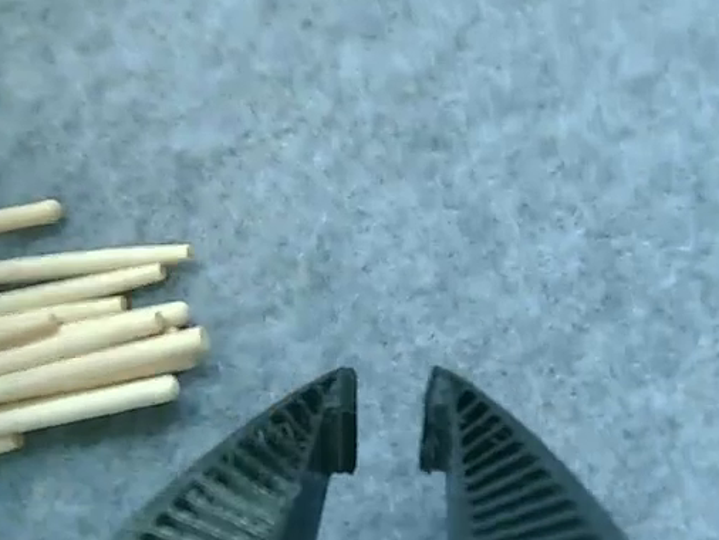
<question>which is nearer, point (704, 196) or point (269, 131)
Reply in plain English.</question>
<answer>Point (704, 196) is nearer the lens.</answer>
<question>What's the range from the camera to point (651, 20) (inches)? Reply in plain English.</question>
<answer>Roughly 5.7 in from the viewpoint.</answer>
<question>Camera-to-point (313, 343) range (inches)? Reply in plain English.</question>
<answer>It's about 5.9 in away.</answer>
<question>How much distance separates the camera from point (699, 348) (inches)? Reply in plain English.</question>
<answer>The camera is 5.0 in from point (699, 348).</answer>
